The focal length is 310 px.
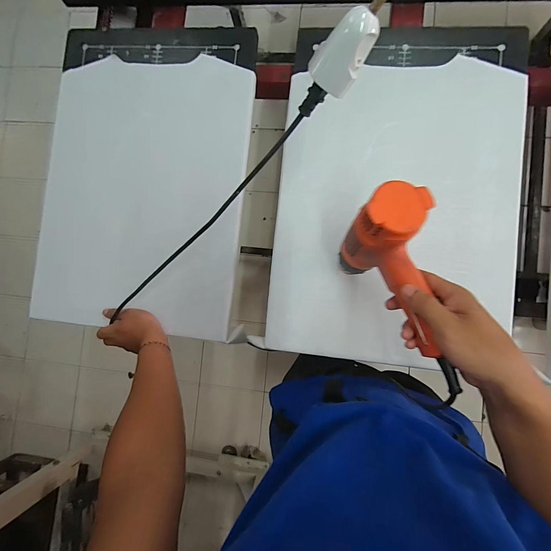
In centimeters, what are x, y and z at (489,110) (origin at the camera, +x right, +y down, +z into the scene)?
(35.3, -27.2, 50.5)

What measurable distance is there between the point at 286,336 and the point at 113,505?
13.00 inches

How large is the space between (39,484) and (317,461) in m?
1.40

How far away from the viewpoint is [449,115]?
51.9 cm

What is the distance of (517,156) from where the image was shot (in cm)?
51.0

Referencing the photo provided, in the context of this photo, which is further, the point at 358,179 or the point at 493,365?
the point at 358,179

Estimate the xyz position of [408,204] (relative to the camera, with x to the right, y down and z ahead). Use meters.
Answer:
(0.135, -0.072, 0.309)

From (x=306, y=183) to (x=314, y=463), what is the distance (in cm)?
43.0

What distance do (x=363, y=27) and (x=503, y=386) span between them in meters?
0.33

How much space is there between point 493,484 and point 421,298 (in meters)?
0.20

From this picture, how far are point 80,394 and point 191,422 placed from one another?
2.331ft

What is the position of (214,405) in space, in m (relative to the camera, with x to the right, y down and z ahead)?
(-0.292, 0.628, 1.473)

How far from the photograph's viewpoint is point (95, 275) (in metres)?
0.61

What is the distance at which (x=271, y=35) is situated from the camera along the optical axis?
158.5 centimetres

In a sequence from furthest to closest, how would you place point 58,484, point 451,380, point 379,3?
point 58,484, point 451,380, point 379,3

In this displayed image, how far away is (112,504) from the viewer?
29.5cm

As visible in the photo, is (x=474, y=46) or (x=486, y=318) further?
(x=474, y=46)

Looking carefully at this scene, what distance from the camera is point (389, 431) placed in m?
0.33

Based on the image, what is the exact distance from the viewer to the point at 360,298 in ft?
1.78

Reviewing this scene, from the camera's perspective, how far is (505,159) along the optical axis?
50.5 cm

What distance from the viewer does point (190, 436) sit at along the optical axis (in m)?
1.49

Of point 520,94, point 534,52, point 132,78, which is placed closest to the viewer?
point 520,94

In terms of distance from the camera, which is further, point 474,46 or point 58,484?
point 58,484
